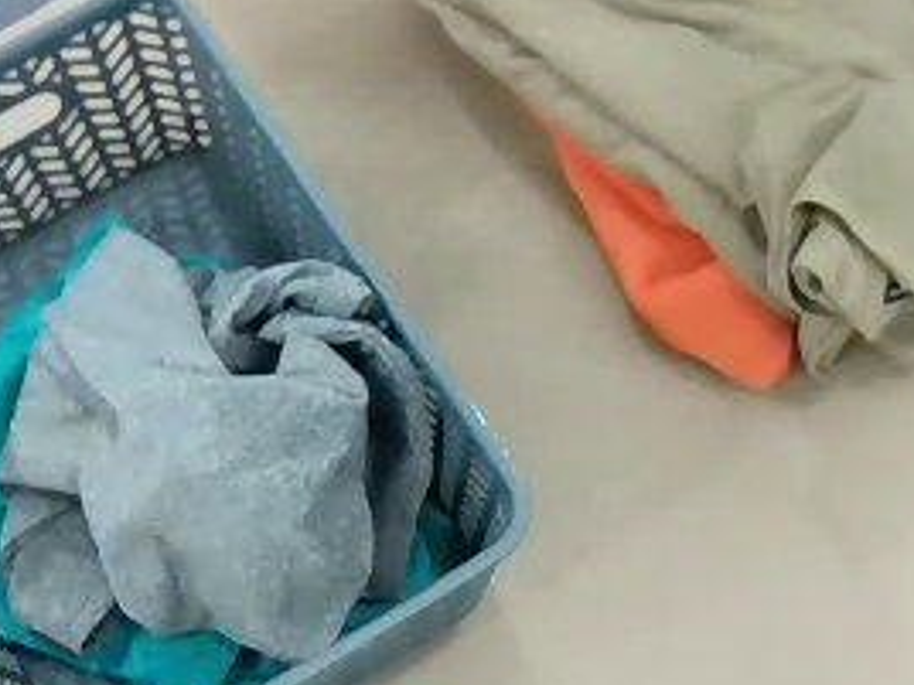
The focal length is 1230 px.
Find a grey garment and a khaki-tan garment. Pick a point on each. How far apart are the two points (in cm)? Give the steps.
Grey garment: at (185, 495), depth ~ 43.4 cm
Khaki-tan garment: at (786, 97), depth ~ 49.8 cm
Gap in the image plane ~ 30.1 cm
Depth gap = 49.8 - 43.4 = 6.4 cm
Distance = sqrt(gap in the image plane**2 + depth gap**2) = sqrt(30.1**2 + 6.4**2) = 30.8 cm
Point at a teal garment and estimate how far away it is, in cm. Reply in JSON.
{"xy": [185, 676], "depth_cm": 50.9}
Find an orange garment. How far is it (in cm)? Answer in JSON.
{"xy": [687, 298], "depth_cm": 55.0}
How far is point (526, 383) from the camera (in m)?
0.572
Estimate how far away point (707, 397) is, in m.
0.560
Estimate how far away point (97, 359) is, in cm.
44.8
